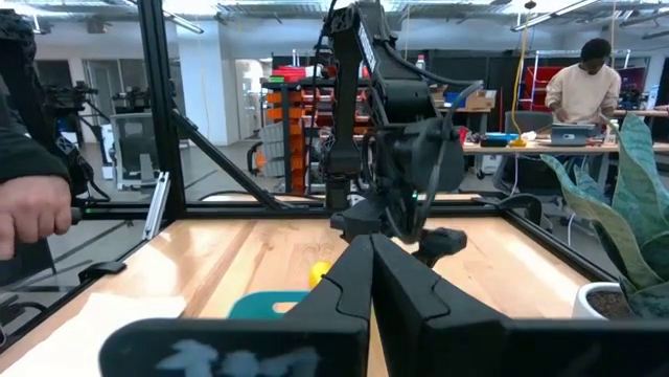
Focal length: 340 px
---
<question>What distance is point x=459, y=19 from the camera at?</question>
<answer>~4.08 metres</answer>
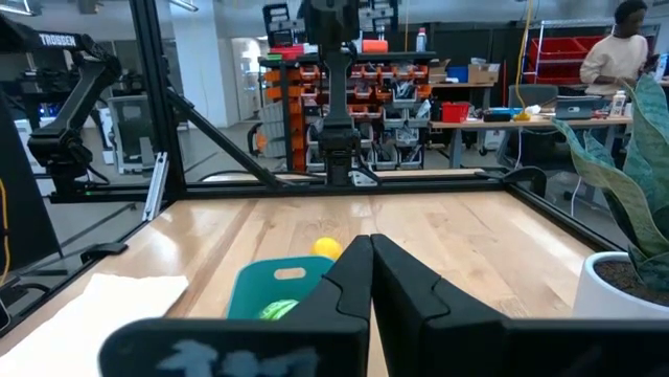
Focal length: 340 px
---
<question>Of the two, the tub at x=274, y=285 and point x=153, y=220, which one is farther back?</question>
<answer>point x=153, y=220</answer>
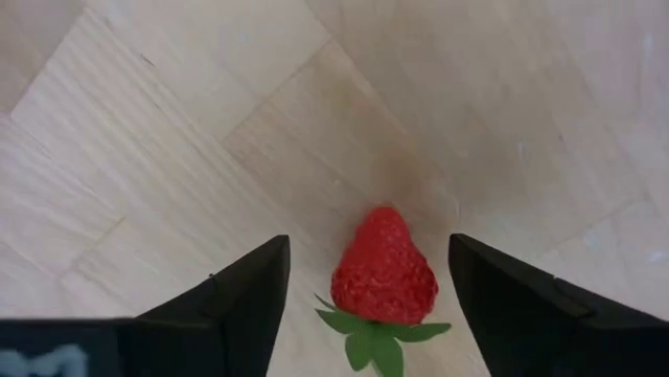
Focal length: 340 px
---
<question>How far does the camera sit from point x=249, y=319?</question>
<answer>~0.07 metres</answer>
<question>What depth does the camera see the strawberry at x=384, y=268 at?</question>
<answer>~0.10 metres</answer>
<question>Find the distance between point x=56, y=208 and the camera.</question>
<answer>~0.12 metres</answer>
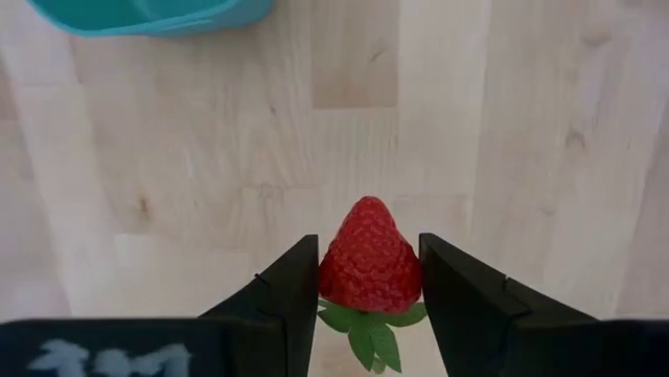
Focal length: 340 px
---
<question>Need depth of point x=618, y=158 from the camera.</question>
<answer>~0.19 metres</answer>
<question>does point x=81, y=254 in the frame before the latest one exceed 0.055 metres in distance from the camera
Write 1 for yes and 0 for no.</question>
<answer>1</answer>
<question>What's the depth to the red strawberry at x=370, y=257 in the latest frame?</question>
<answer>~0.09 metres</answer>
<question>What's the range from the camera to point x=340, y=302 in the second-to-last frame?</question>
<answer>~0.10 metres</answer>
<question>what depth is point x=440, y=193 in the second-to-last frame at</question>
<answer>~0.11 metres</answer>
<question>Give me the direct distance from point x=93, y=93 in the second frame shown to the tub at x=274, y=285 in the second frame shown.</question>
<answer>~0.70 metres</answer>
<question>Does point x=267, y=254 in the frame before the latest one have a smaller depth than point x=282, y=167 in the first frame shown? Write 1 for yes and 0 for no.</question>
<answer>1</answer>
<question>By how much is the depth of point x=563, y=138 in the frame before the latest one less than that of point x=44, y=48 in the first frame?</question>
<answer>3.99 metres</answer>
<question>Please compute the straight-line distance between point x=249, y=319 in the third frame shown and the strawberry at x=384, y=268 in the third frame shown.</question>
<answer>~0.04 metres</answer>
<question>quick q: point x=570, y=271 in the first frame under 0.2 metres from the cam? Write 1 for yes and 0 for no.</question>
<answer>0</answer>
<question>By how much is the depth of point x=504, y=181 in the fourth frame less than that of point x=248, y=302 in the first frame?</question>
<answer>0.17 metres</answer>
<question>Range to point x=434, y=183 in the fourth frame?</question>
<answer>~0.20 metres</answer>
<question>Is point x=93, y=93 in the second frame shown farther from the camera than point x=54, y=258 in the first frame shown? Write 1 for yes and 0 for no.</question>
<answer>0</answer>
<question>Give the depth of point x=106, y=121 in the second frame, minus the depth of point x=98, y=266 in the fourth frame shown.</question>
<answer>3.02 metres</answer>
